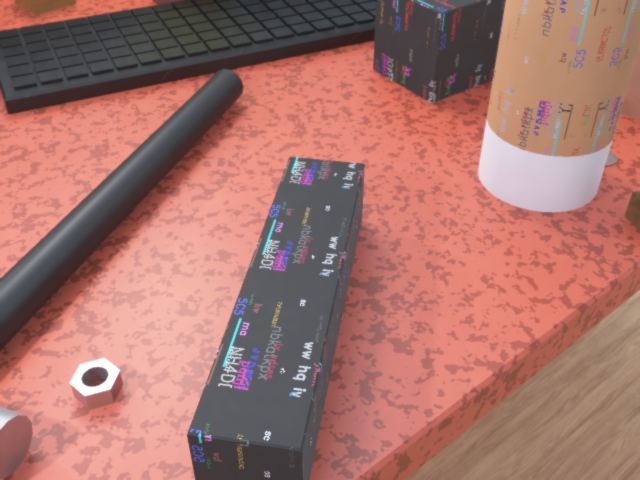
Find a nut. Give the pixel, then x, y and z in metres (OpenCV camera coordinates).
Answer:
(95, 375), at (-0.105, 0.063, 0.342)

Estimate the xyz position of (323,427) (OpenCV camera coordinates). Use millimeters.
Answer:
(2, 83, 324)

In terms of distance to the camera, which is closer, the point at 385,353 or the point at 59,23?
the point at 385,353

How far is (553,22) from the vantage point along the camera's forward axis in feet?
1.242

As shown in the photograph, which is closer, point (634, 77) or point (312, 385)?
point (312, 385)

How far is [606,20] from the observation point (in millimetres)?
371

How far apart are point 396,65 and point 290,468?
1.230 feet

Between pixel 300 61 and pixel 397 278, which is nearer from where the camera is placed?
pixel 397 278

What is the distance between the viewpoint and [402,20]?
21.45 inches

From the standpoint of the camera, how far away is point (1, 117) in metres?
0.537

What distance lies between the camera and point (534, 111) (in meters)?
0.411

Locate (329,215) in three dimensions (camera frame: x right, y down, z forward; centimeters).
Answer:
(0.5, -1.3, 37.8)

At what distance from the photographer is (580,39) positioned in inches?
14.89

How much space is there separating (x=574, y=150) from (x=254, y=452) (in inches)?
10.24

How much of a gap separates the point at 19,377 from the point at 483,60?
0.400 metres

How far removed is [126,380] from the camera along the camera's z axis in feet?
1.132

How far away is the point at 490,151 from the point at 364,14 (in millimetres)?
249

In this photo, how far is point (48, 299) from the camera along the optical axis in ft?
1.234
